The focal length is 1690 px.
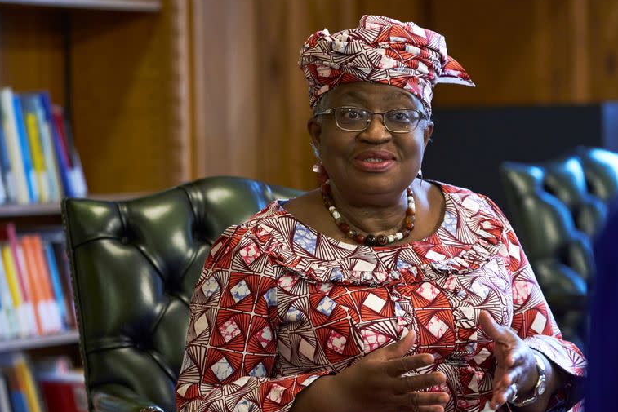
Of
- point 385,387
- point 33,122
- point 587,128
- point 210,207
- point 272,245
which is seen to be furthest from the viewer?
point 587,128

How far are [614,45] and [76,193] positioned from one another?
1.94 m

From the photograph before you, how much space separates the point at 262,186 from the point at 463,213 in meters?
0.83

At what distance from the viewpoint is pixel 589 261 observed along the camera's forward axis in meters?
4.37

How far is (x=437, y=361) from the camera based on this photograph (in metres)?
2.70

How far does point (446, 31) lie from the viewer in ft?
21.7

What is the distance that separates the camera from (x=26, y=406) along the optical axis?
4.92 meters

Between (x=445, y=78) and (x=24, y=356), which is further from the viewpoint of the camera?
(x=24, y=356)

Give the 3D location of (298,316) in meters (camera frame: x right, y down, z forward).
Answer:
(-0.02, 0.18, 2.68)

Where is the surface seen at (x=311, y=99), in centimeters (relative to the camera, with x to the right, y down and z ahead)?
(0, -18, 291)

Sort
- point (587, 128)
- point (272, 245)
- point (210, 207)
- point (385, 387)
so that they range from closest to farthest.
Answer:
point (385, 387) < point (272, 245) < point (210, 207) < point (587, 128)

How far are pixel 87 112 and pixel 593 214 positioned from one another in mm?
1808

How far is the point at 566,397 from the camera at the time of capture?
9.21 ft

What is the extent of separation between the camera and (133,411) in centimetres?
303

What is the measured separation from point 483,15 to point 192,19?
1522 millimetres

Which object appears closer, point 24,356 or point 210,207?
point 210,207

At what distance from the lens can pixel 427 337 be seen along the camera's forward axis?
8.74ft

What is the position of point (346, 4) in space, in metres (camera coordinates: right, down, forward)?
(0.14, -0.73, 6.17)

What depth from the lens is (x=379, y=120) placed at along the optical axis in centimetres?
279

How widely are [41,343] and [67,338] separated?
0.10 meters

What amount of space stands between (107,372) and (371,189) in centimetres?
77

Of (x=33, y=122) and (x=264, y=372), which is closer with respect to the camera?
(x=264, y=372)

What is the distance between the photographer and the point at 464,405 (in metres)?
2.72
